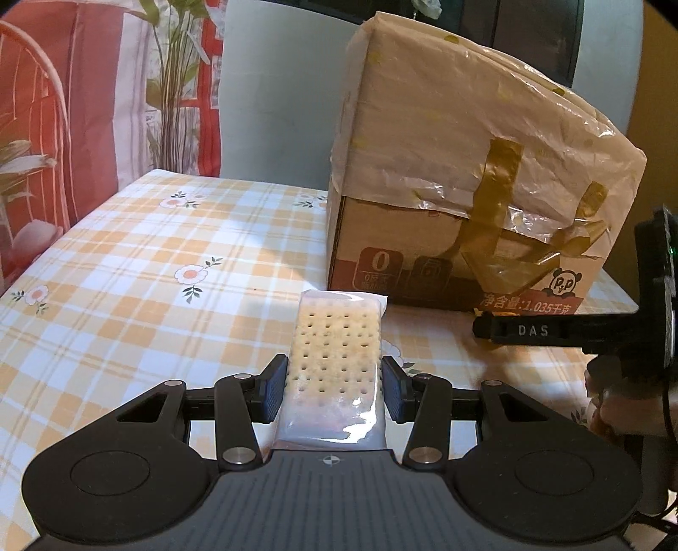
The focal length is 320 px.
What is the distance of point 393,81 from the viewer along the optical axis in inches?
6.45

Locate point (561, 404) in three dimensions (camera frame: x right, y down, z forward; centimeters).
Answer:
(18.9, 9.8, 19.7)

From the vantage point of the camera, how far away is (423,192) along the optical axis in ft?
0.69

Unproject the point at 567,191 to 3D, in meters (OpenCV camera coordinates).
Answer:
(0.195, -0.079, 0.200)

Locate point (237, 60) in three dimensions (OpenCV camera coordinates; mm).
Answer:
(-330, -790, 858)

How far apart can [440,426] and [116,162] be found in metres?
0.57

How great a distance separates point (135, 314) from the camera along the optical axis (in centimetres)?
21.3

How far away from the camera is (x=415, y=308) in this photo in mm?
273

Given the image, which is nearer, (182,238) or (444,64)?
(444,64)

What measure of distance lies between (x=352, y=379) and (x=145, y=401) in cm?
8.2

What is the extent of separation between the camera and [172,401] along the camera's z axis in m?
0.08

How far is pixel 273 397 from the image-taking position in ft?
0.35

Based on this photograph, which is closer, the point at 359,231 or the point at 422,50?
the point at 422,50

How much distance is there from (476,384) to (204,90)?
0.77 metres

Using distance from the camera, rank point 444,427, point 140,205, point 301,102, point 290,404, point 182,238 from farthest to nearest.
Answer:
1. point 301,102
2. point 140,205
3. point 182,238
4. point 290,404
5. point 444,427

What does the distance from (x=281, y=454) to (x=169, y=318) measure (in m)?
0.19

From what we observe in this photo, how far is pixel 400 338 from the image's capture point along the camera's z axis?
0.792ft

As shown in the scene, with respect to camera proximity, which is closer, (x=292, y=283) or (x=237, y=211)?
(x=292, y=283)

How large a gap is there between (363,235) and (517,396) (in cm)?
17.1

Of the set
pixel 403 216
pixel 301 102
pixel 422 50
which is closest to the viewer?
pixel 422 50

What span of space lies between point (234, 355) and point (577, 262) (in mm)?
321

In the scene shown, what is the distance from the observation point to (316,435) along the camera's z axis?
0.11 metres

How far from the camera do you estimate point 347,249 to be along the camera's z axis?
239 mm
